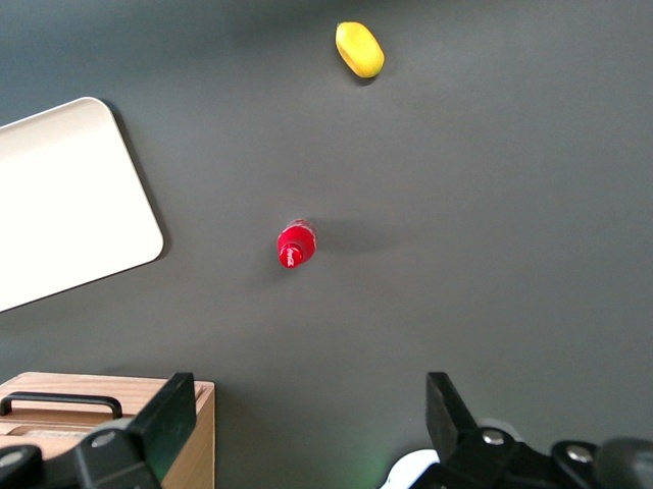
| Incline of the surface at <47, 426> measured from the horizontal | 78 degrees |
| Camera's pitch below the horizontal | 80 degrees |
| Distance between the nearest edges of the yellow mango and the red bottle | 0.227 m |
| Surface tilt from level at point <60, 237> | 0 degrees |
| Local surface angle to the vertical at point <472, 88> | 90 degrees |
